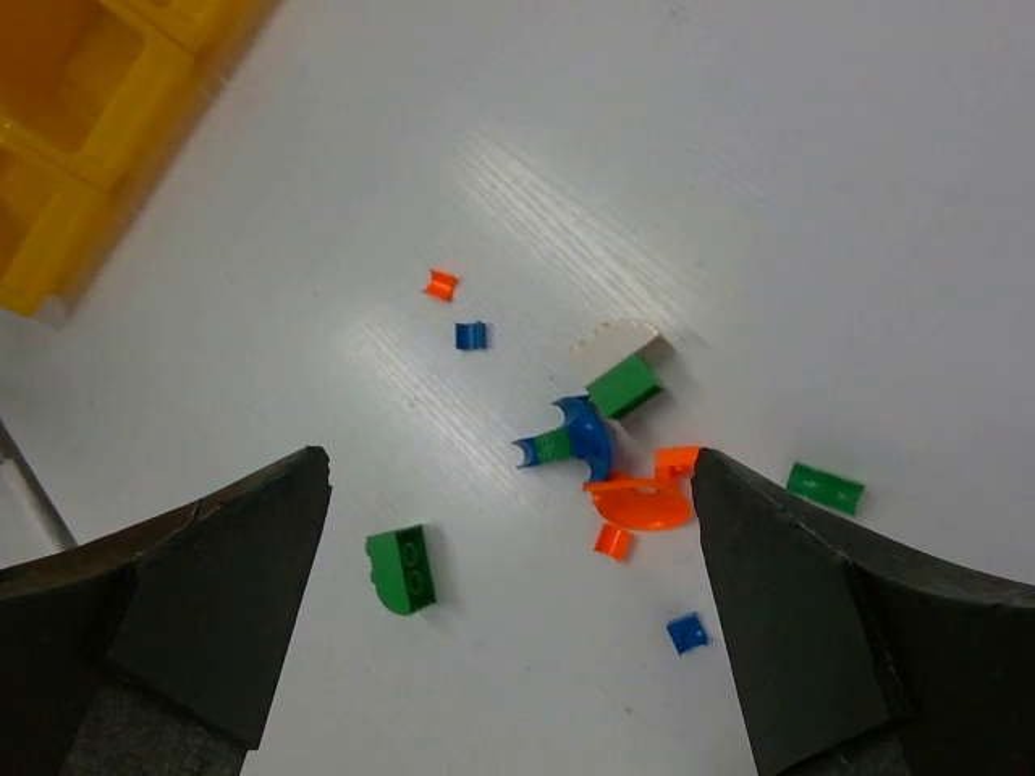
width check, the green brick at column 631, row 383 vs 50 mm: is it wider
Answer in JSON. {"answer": false}
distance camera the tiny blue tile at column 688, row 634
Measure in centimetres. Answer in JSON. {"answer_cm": 32.3}
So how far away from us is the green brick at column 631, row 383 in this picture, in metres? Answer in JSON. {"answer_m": 0.318}
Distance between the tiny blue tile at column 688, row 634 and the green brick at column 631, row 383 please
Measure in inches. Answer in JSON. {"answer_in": 5.2}
